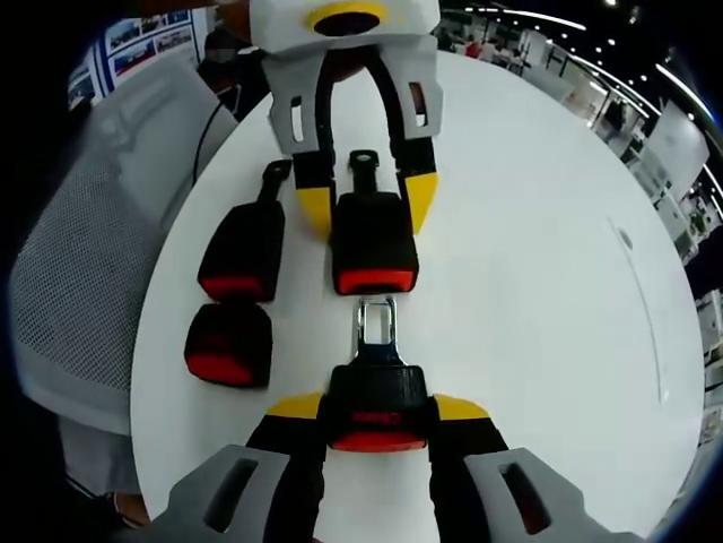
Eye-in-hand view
Prompt: What's the camera depth reading for point x=343, y=346? Answer in a sentence.
Response: Its depth is about 14.6 centimetres.

Prompt: What's the camera depth reading for point x=521, y=229? Answer in a sentence.
Response: Its depth is about 19.7 centimetres.

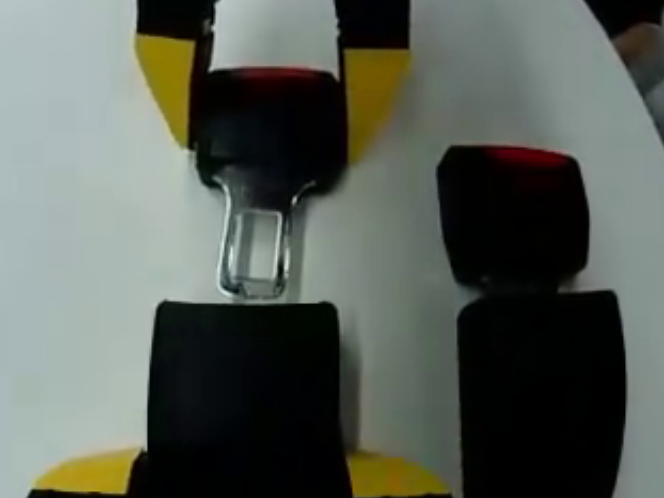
Prompt: What's the camera depth reading for point x=451, y=443? Answer in a sentence.
Response: Its depth is about 13.7 centimetres.

Prompt: What's the camera depth reading for point x=129, y=445? Answer in a sentence.
Response: Its depth is about 12.6 centimetres.

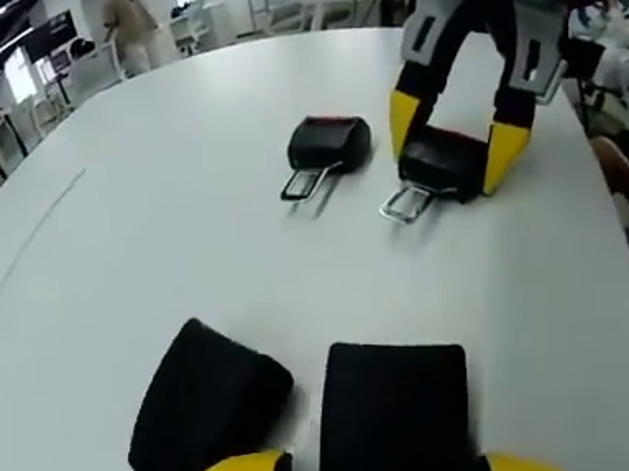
Prompt: What's the camera depth reading for point x=271, y=79? Answer in a sentence.
Response: Its depth is about 40.7 centimetres.

Prompt: What's the camera depth reading for point x=275, y=278? Answer in a sentence.
Response: Its depth is about 18.7 centimetres.

